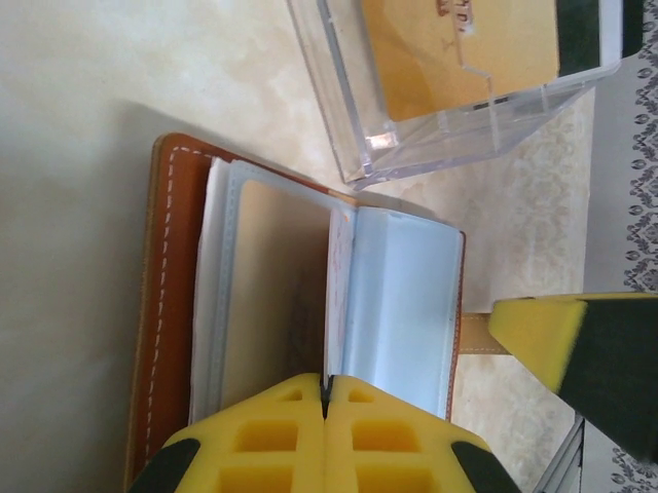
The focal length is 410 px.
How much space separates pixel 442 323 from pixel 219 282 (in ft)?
0.357

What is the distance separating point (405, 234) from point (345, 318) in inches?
1.53

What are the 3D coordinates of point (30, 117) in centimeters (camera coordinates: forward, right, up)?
(7.1, -5.2, 2.4)

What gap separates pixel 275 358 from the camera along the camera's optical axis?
0.336 feet

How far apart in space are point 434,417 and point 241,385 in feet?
0.146

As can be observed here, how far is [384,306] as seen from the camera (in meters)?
0.138

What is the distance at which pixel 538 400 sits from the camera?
35.3 cm

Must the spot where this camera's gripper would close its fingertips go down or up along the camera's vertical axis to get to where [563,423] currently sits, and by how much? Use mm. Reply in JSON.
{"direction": "down", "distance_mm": 160}

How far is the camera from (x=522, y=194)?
0.292 m

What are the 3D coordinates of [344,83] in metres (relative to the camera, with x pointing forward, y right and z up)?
(0.135, 0.008, 0.056)

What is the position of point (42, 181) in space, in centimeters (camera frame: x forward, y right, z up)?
(7.3, -5.1, 1.3)

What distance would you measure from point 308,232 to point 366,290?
0.034 m

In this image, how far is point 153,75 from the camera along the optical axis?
0.087 metres

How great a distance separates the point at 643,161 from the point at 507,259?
394 millimetres

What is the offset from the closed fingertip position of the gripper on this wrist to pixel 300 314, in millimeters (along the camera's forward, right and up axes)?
(18, -7, 16)

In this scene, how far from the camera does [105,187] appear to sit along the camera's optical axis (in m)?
0.081

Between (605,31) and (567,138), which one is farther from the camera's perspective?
(567,138)

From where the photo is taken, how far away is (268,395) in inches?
3.11

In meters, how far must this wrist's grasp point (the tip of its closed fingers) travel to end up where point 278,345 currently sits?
0.018

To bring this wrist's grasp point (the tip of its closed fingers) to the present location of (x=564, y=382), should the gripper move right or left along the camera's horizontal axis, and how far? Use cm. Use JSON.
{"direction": "right", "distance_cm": 8.6}

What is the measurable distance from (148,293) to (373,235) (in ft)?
0.260

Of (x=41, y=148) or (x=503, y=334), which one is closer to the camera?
(x=41, y=148)

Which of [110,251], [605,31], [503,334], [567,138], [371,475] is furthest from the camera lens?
[567,138]

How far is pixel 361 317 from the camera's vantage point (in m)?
0.136

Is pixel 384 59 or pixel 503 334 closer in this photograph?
pixel 384 59

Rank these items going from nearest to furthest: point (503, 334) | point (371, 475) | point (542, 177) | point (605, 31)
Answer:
point (371, 475), point (605, 31), point (503, 334), point (542, 177)

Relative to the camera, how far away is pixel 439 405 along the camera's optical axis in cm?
16.5
